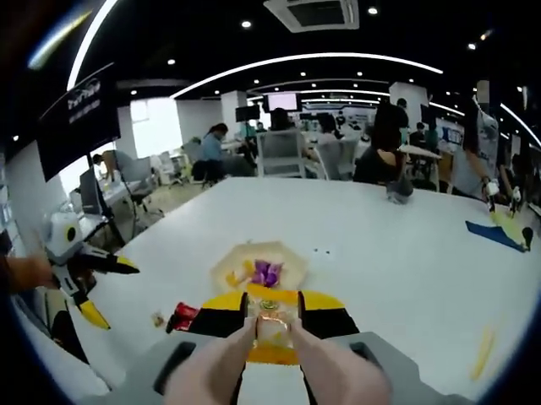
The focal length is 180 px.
Input: Is the surface at (204, 293) less than 0.8 m away from where the picture was taken?
Output: yes
Input: Which is nearest the camera out of the surface at (343, 103) and the surface at (249, 148)?
Output: the surface at (249, 148)
Input: From this vantage point, how far off is the surface at (169, 143)? Roughly is fine.
Output: approximately 4.5 m
Input: Could you estimate how far the surface at (306, 109) is from the camera? Roughly is fine.
Output: approximately 5.7 m
Input: Please tell me the depth of the surface at (176, 159) as seen from the camera. Roughly is fine.
Output: approximately 4.0 m
Input: how far apart the surface at (176, 159) and the surface at (351, 312)
Roughly is fine.
Output: approximately 4.7 m
Input: Depth of the surface at (351, 312) from the viewer? Roughly is fine.
Output: approximately 0.3 m
Input: how far the surface at (169, 143) from the surface at (249, 148)
Roughly is fine.
Output: approximately 2.8 m
